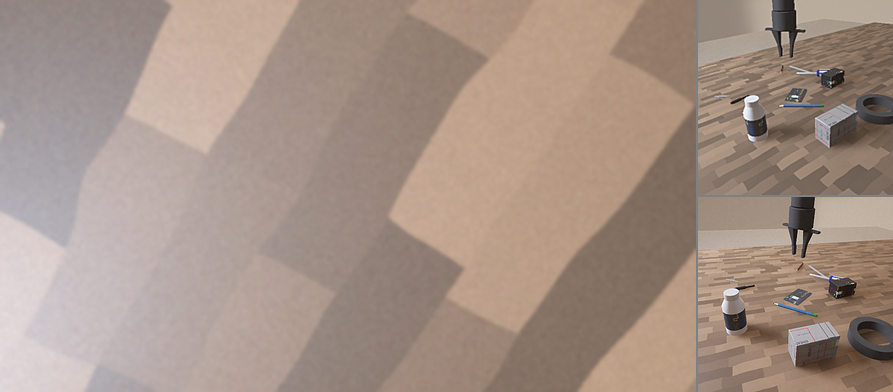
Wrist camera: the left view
| the spot at pixel [311, 239] camera depth | 225mm |
| measured distance the spot at pixel [576, 34] to the spot at pixel [598, 222] | 44mm |
| real distance the spot at pixel [423, 80] to the spot at pixel [311, 239] | 48mm |
| the spot at pixel [576, 34] z distance from camera | 191mm |
| the spot at pixel [437, 284] → the spot at pixel [345, 301] length | 23mm |
| estimated depth of the spot at pixel [437, 284] | 224mm |
